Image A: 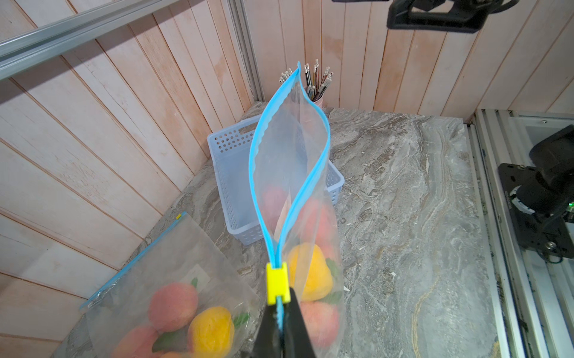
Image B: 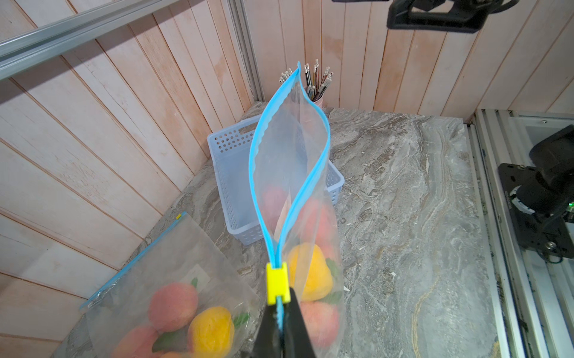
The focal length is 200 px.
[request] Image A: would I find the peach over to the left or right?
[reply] Left.
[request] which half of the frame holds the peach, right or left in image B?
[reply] Left.
